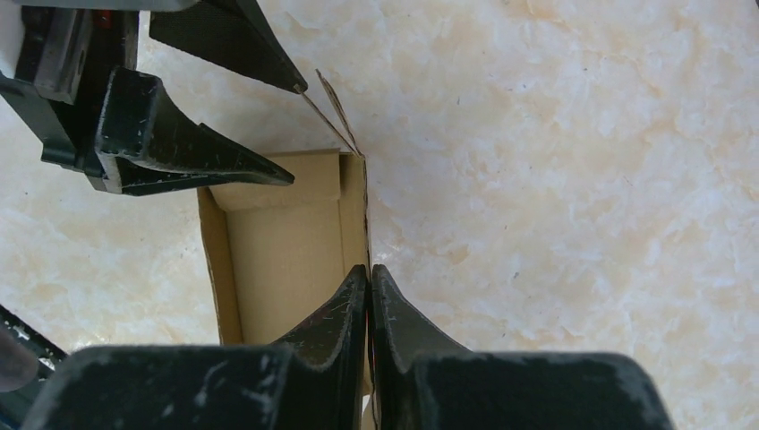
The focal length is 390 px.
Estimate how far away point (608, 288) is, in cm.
35.5
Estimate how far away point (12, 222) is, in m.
0.279
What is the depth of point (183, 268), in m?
0.301
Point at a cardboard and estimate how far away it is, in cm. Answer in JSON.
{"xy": [285, 242], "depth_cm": 30.4}
